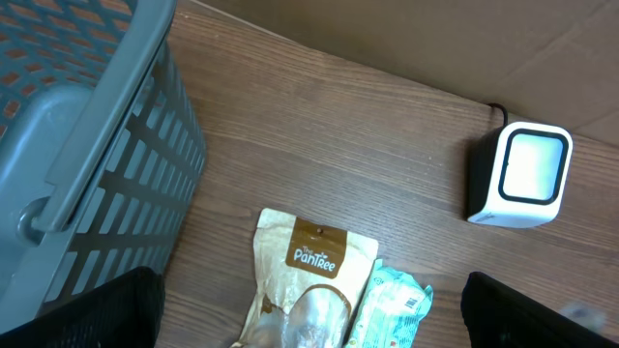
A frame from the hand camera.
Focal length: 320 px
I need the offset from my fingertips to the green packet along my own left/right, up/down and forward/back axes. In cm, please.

Move the gripper 10.3 cm to the right, 23.0 cm down and 19.8 cm forward.

